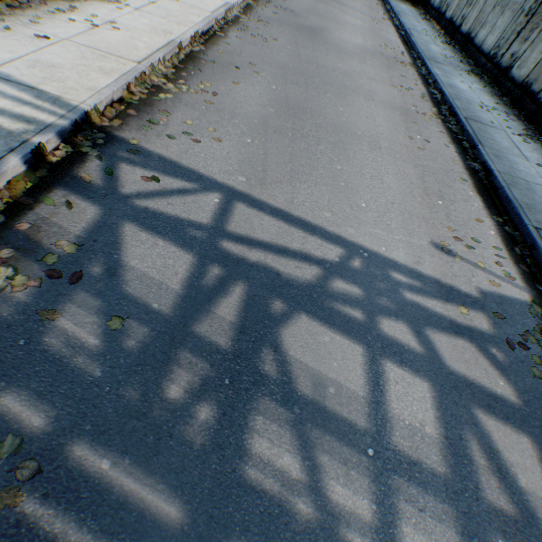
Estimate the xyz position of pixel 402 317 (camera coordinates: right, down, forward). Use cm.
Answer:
(161, 57, 342)

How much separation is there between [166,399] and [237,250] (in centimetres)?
178

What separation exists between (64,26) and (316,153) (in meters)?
5.51

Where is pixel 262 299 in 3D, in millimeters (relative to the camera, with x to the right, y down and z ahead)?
(-96, 322, 3103)

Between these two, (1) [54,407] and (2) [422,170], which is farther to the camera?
(2) [422,170]

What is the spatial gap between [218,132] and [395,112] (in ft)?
17.7

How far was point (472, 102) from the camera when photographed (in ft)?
30.8

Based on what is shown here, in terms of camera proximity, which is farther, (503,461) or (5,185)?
(5,185)

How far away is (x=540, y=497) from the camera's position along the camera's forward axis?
253 centimetres

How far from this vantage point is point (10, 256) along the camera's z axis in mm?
2729

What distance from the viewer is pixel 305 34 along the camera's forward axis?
10.3m

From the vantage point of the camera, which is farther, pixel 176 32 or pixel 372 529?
pixel 176 32

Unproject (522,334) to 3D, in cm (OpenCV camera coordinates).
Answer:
(336, 85, 373)

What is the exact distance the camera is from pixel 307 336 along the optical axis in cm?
296

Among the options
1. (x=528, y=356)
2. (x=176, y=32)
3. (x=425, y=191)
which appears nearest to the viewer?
(x=528, y=356)

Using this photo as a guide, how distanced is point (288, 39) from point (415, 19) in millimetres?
14895

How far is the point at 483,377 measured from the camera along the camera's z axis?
3.18 m

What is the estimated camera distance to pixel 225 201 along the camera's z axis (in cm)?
392

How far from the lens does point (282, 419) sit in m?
2.43

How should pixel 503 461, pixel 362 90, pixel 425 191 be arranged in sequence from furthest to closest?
pixel 362 90, pixel 425 191, pixel 503 461

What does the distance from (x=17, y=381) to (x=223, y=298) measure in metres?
1.76

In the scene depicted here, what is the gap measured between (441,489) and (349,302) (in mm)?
1862

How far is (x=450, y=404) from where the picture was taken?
288 cm
